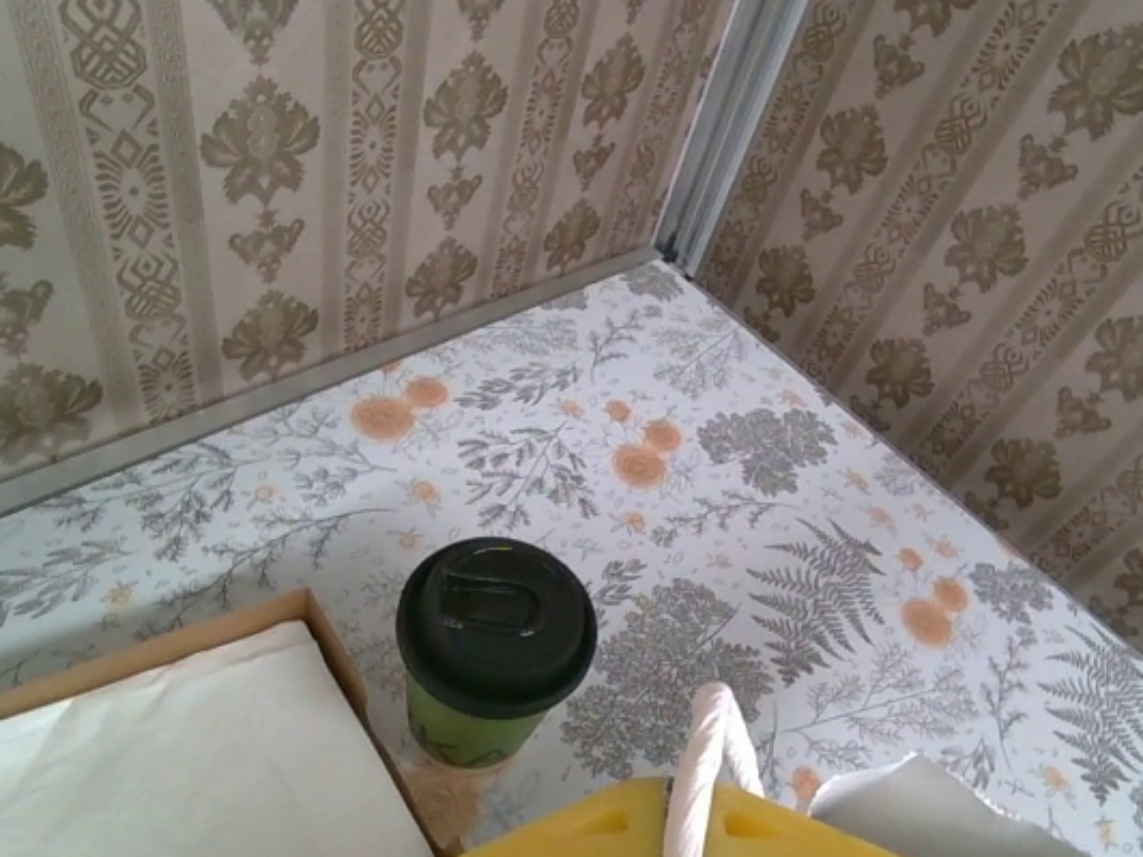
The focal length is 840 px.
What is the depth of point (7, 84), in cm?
35.1
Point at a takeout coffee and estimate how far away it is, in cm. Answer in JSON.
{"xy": [495, 645], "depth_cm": 35.1}
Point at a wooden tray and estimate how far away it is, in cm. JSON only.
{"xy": [331, 645], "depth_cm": 41.0}
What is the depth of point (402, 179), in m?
0.545
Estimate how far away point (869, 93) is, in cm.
67.1
